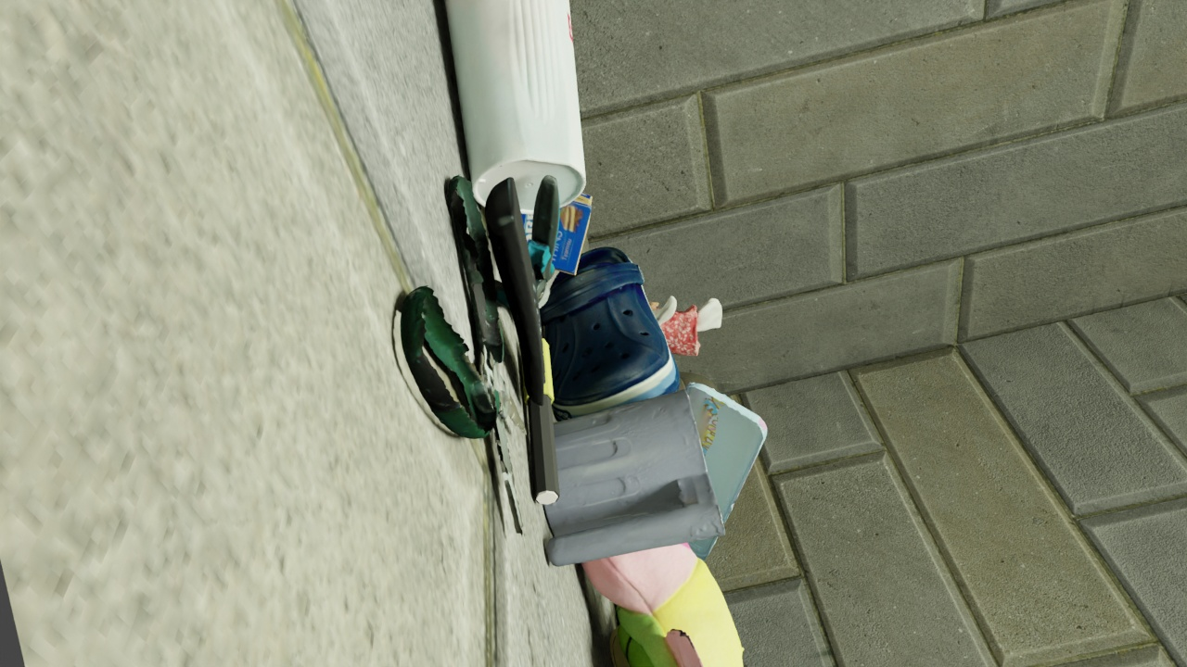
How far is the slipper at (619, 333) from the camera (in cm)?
69.7
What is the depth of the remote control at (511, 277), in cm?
48.2
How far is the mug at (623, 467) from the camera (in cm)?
54.1
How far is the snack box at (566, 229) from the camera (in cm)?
70.8
